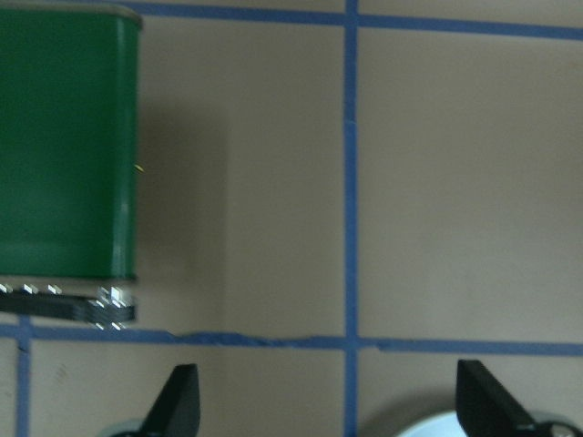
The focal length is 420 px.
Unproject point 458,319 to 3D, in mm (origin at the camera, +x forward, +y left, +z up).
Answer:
(319, -124, -77)

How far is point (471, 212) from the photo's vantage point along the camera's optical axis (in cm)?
32.1

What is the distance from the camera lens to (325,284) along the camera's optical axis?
316 mm

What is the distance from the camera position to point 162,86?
1.030 feet

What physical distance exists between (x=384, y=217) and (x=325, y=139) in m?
0.074

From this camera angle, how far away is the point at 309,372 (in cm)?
31.3

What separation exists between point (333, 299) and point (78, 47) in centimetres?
23.4

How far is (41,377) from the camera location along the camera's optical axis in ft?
1.004

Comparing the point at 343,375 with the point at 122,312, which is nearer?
the point at 122,312

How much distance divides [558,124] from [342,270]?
0.203 meters

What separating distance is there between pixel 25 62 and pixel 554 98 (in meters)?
0.365

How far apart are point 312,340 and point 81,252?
170 millimetres

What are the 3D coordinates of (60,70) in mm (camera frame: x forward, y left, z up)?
(241, 135, 85)

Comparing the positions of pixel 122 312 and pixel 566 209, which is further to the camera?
pixel 566 209

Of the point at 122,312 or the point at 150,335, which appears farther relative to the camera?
the point at 150,335

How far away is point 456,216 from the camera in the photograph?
32.1 cm

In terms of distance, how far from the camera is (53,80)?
9.48 inches

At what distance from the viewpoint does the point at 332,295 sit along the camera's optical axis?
0.316 meters

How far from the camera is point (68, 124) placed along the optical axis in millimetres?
243

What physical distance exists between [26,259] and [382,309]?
0.780 ft

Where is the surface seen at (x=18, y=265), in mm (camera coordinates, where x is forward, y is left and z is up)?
(245, 161, -28)
